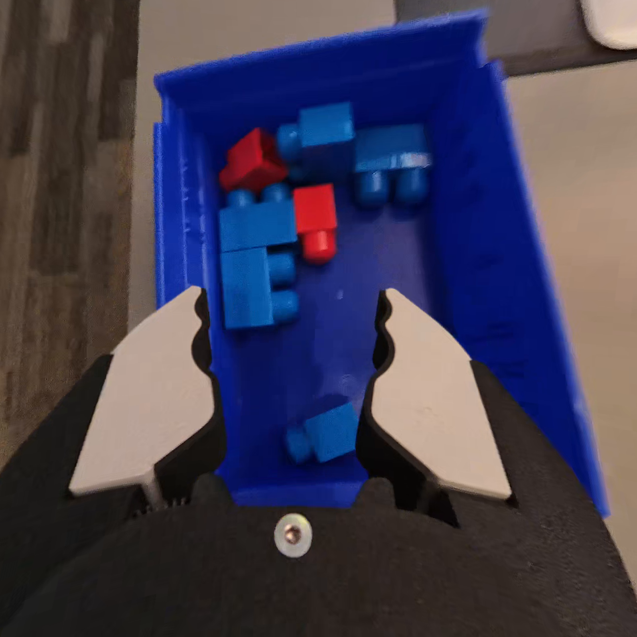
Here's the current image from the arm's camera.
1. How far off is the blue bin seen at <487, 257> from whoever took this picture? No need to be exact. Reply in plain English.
The blue bin seen at <487, 257> lies at roughly 9 inches from the camera.
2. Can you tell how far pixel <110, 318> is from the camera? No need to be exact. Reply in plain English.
The depth of pixel <110, 318> is 41 inches.
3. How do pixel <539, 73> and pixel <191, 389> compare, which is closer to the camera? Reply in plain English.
Comparing how far pixel <539, 73> and pixel <191, 389> are from the camera, the nearer is pixel <191, 389>.
